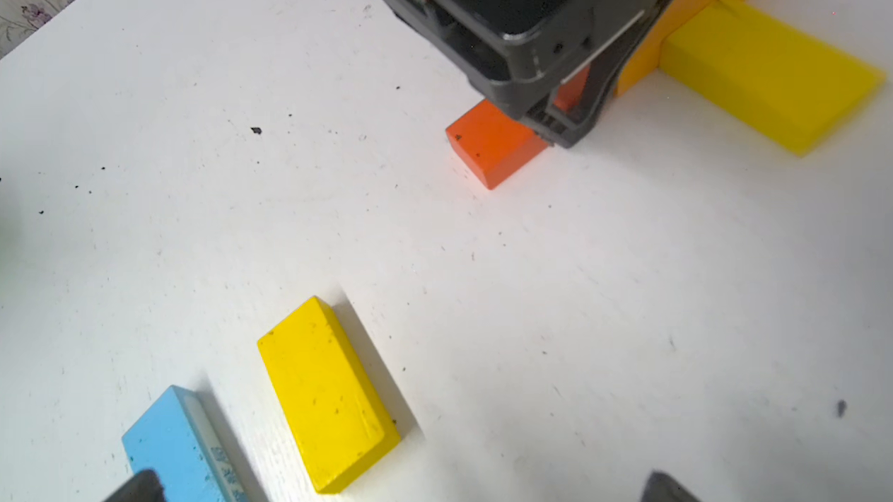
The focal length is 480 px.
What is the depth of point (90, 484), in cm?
20.5
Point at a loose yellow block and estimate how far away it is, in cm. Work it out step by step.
Location: (328, 394)
Edges: (282, 321), (363, 473)
Span in the image = √((363 - 282)² + (473 - 321)²) = 172 px
Real span ≈ 6.1 cm
Depth = focal length · real span / span in the image = 480 · 6.1 / 172 = 17.0 cm
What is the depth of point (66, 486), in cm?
20.9
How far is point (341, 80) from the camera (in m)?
0.26
